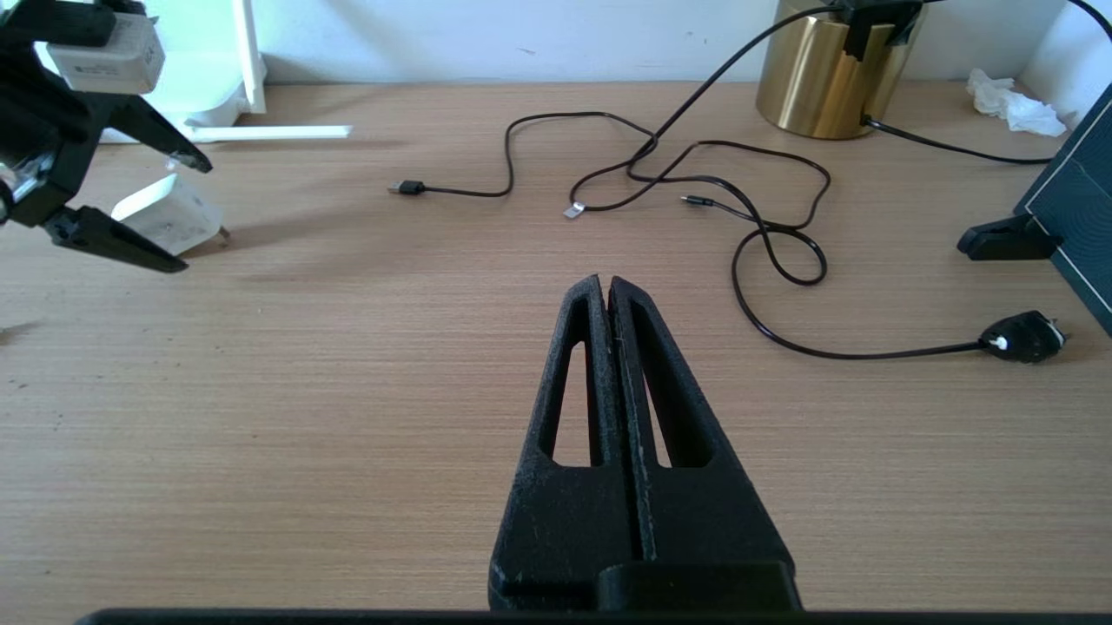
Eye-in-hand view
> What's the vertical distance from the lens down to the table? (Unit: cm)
30.2 centimeters
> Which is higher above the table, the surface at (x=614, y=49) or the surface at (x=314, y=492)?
the surface at (x=614, y=49)
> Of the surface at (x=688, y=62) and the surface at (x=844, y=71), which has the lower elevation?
the surface at (x=688, y=62)
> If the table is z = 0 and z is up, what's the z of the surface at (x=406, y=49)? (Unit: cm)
3.6 centimeters
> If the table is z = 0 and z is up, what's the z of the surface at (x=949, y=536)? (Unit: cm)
0.0 centimeters
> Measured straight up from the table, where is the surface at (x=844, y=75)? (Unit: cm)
6.4 centimeters
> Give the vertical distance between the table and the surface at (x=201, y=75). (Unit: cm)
3.7 centimeters
